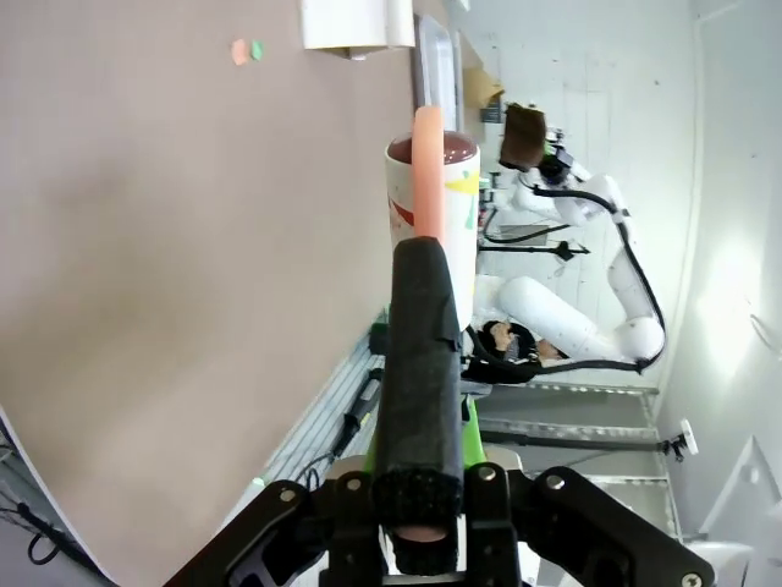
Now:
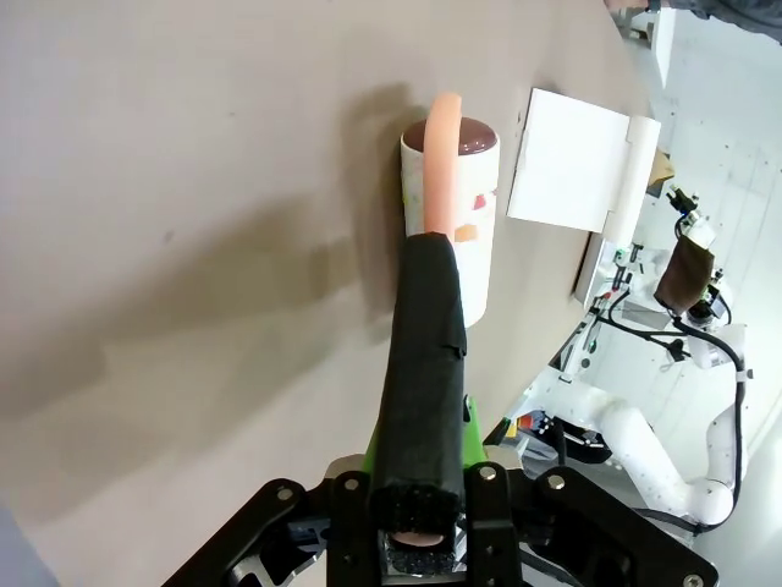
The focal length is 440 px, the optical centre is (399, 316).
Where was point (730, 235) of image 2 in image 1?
[582, 136]
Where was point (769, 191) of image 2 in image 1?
[607, 86]
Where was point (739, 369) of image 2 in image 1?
[614, 212]
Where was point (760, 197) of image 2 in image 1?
[600, 94]
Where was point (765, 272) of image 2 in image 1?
[627, 159]
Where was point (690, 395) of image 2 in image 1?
[597, 296]
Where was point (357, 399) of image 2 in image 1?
[204, 161]
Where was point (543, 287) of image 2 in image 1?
[377, 147]
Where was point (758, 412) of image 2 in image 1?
[668, 288]
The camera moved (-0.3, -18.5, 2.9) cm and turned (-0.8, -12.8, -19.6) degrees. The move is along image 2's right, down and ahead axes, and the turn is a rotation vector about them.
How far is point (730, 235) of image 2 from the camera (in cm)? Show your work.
In image 1: (582, 136)
Lens distortion: too large to triangulate
Depth by eye ~ 288.8 cm
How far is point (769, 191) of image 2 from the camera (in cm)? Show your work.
In image 1: (607, 86)
Lens distortion: too large to triangulate
Depth by eye ~ 256.3 cm
